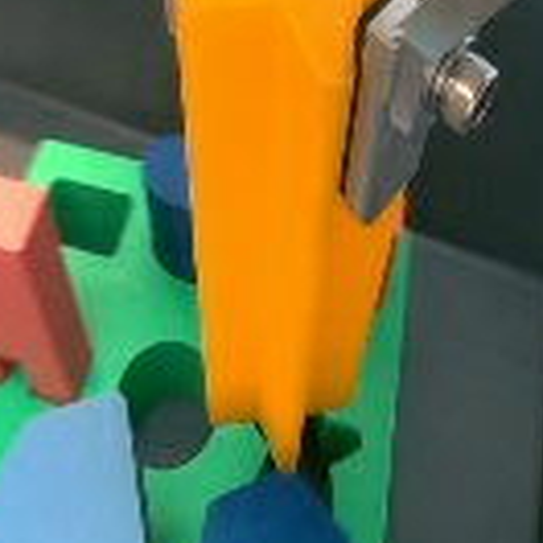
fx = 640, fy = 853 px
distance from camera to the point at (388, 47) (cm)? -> 10.5 cm.
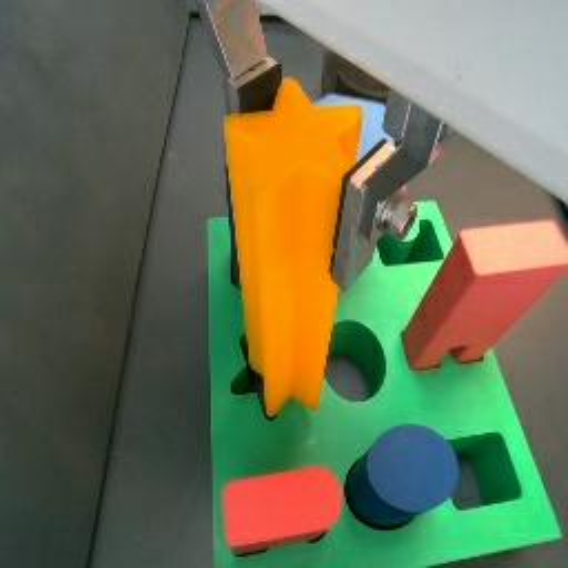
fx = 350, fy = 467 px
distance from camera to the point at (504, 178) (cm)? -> 44.6 cm.
